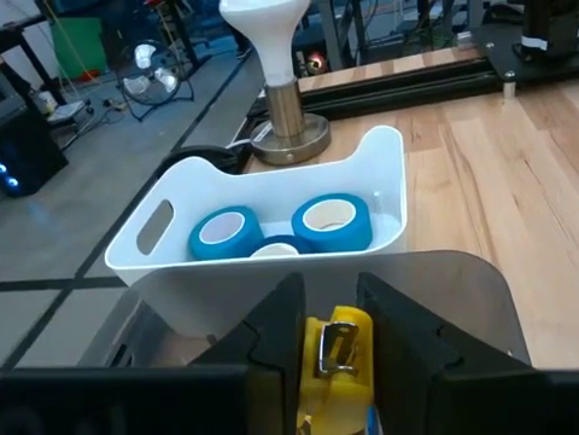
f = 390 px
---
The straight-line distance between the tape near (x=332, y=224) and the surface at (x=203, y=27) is 4.36 m.
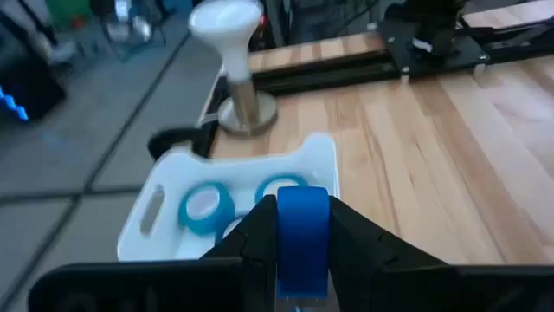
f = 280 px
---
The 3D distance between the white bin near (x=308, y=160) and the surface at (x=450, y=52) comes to 0.30 m.
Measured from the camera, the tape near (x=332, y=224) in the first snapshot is 0.30 m away.
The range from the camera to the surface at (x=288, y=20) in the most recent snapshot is 2.24 m.
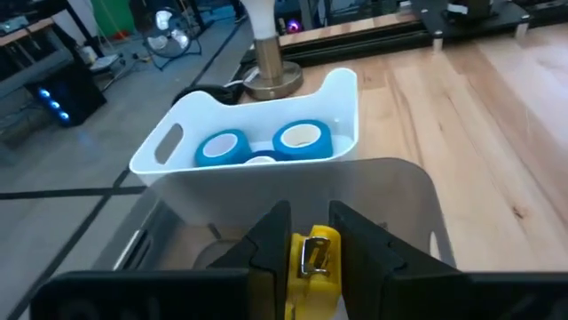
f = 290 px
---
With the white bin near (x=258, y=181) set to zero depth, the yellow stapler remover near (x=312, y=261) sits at -0.13 m.
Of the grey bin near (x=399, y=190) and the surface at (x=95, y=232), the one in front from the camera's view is the grey bin near (x=399, y=190).
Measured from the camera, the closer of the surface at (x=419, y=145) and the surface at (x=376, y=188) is the surface at (x=376, y=188).
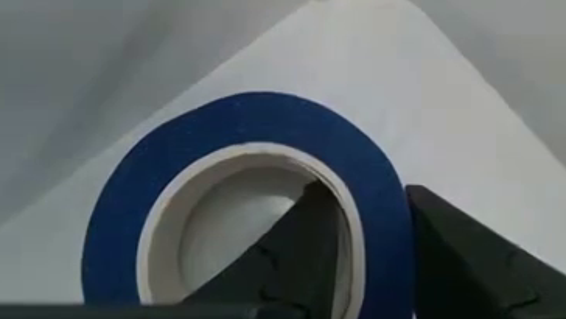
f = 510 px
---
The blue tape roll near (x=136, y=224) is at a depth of 0.10 m.
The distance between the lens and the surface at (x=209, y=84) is 0.13 m.
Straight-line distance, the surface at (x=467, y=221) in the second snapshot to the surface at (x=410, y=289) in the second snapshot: 0.28 m.
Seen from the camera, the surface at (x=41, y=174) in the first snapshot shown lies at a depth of 2.93 m.
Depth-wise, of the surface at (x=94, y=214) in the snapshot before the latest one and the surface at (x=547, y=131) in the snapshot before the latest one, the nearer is the surface at (x=547, y=131) in the snapshot before the latest one.
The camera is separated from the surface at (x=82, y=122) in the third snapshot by 2.76 m.
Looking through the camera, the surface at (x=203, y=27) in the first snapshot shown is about 4.08 m away.
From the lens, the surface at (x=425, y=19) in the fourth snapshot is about 0.13 m away.
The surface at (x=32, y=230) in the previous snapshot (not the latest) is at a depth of 1.68 m.
